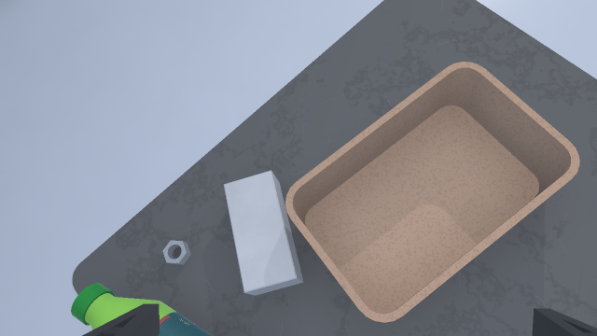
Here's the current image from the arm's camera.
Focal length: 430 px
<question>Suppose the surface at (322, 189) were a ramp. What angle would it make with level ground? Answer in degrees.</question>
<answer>90 deg.</answer>
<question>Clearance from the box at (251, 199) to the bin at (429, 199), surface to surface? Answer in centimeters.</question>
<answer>0.8 centimetres.</answer>
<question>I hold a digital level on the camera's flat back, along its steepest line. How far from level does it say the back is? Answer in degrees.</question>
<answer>22 deg.</answer>
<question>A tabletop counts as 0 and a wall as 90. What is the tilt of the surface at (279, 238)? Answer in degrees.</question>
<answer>0 deg.</answer>
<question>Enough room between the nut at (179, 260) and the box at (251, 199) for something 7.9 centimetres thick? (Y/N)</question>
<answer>N.</answer>
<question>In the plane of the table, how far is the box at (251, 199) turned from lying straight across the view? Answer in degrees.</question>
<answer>76 deg.</answer>
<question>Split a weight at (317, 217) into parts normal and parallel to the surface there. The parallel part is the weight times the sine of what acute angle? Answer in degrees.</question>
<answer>0 deg.</answer>
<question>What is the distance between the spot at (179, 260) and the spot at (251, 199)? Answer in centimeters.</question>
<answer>8.5 centimetres.</answer>
